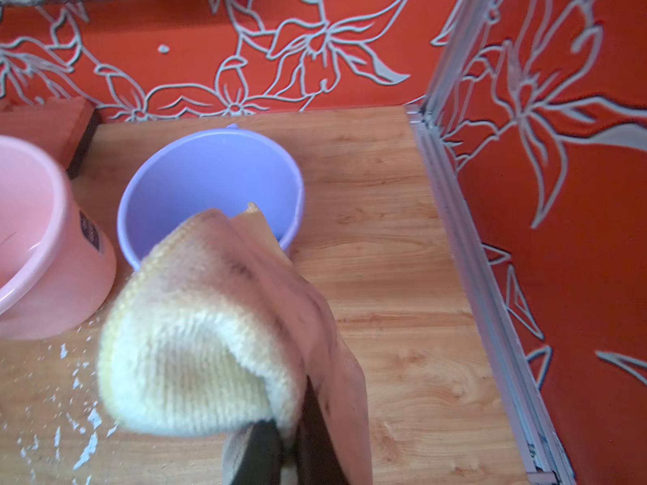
How distant is the point at [368, 313] from the point at [347, 60] in millimeters? A rough figure will do. Don't use digits. Four hundred seventy-five millimetres.
How distant is the point at [132, 32] from the point at [124, 450] in millimeters? A rough figure will do. Don't use digits. Six hundred forty-seven millimetres.
How distant is the point at [199, 144] from the point at [556, 190] in millimeters? A rough figure will do. Don't use digits. Four hundred seventy-five millimetres.
Give me the depth of the point at [124, 450]. Answer in millimeters. A rough figure will do. Don't use digits. Three hundred twenty-one millimetres.
the depth at the point at [199, 144] in millimeters? A rough figure will do. Don't use digits. Three hundred twenty-seven millimetres.
Camera-to-point at [347, 60] range in millimeters? A rough figure will do. Don't use digits. Five hundred seventy millimetres.
Which is the far one, the point at [132, 32] or the point at [174, 451]? The point at [132, 32].
what depth is the point at [368, 313] at
Answer in millimeters. A rough figure will do. Don't use digits. Four hundred twenty-four millimetres.
